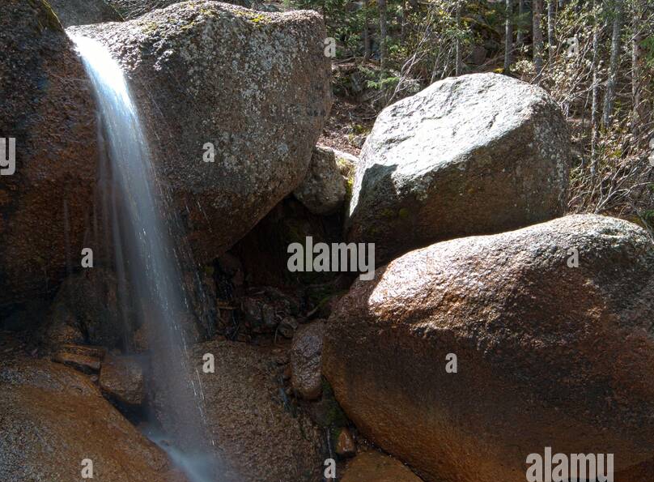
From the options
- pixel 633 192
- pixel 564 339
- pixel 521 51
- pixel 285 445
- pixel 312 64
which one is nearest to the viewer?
pixel 564 339

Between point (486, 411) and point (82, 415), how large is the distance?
3.30 meters

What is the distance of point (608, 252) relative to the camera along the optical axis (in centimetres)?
421

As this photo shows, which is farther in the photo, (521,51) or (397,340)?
(521,51)

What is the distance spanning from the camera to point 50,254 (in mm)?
5212

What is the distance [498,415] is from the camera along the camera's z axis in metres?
4.37

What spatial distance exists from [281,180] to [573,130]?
9557 mm

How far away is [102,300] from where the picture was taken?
5487 millimetres

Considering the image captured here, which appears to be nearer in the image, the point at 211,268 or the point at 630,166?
the point at 211,268

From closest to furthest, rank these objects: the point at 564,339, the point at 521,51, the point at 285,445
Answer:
the point at 564,339
the point at 285,445
the point at 521,51

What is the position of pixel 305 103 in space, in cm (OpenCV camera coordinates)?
(-23, -144, 603)

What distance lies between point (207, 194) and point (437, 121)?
2.75m

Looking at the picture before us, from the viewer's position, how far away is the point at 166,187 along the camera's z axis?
5.18 meters

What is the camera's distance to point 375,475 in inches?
189

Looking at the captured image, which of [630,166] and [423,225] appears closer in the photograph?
[423,225]

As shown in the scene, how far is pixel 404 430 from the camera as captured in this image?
193 inches

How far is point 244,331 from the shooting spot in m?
6.31

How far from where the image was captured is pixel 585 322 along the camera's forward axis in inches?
162

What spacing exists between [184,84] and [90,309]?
2.35 metres

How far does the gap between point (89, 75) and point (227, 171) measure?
141cm

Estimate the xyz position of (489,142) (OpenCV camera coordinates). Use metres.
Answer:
(1.60, -0.95, 5.54)

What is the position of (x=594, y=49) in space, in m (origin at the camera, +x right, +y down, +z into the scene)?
(5.08, -3.60, 10.85)

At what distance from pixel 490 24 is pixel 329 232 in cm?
1832
